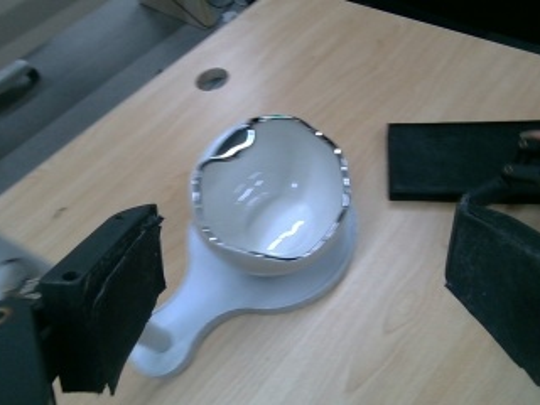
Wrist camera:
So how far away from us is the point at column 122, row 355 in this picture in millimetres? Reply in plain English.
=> The depth of the point at column 122, row 355 is 74 mm.
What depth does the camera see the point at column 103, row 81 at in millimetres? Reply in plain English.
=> The distance from the camera to the point at column 103, row 81 is 1550 mm.
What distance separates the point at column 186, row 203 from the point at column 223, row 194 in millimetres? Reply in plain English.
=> The 3D distance between the point at column 186, row 203 and the point at column 223, row 194 comes to 101 mm.
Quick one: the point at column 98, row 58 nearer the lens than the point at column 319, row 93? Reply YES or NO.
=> NO
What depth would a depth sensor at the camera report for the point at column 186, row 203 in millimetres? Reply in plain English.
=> The camera is separated from the point at column 186, row 203 by 413 mm.
